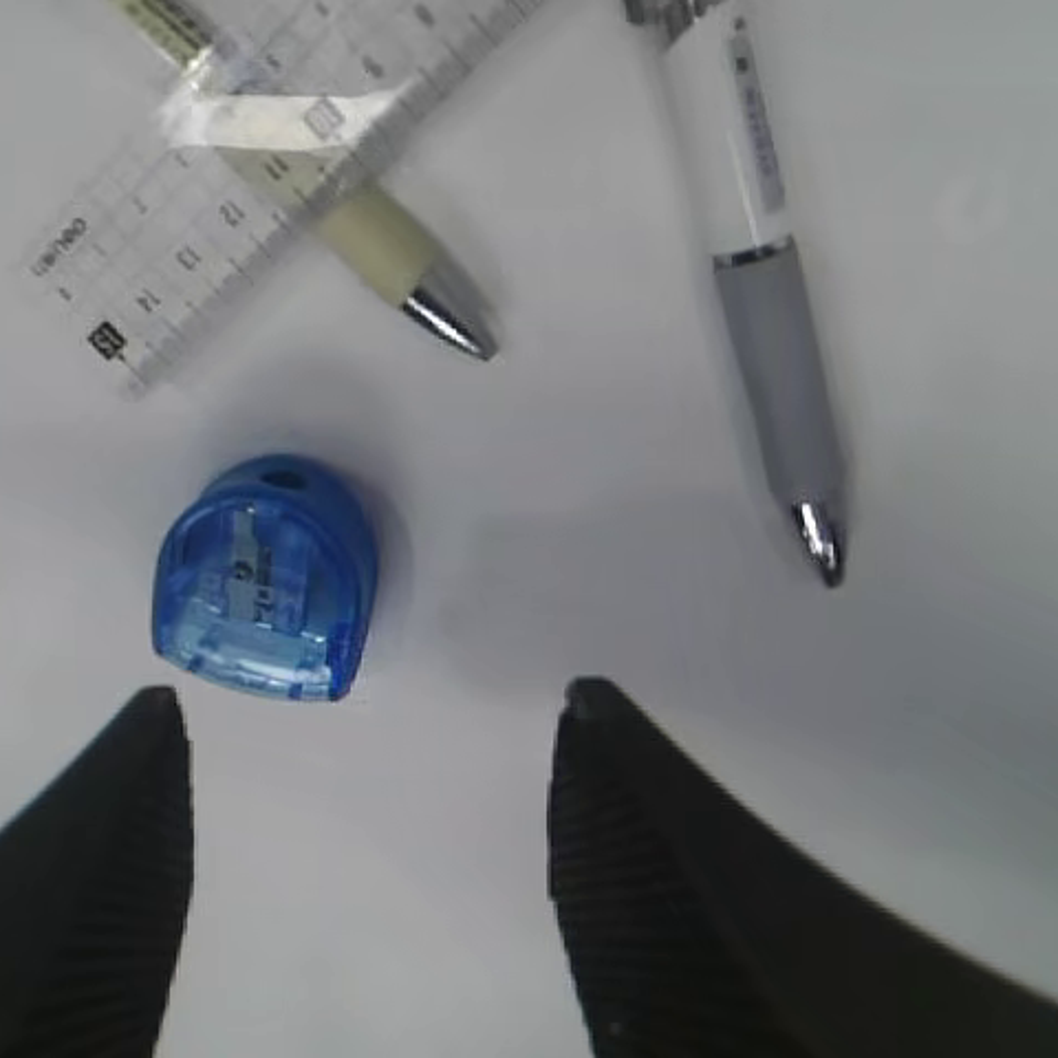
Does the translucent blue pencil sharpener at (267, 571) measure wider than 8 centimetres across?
nope
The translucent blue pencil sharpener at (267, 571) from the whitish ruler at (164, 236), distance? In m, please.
The segment joining the translucent blue pencil sharpener at (267, 571) and the whitish ruler at (164, 236) has a length of 0.056 metres.
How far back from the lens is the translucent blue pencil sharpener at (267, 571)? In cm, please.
The translucent blue pencil sharpener at (267, 571) appears at a camera distance of 17.9 centimetres.
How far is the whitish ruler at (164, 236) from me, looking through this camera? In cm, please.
The whitish ruler at (164, 236) appears at a camera distance of 16.9 centimetres.
